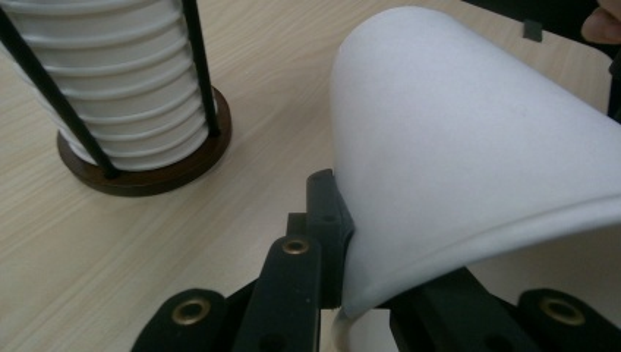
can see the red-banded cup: No
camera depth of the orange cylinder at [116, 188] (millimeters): Not found
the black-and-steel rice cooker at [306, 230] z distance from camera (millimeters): Not visible
can see the cup: Yes
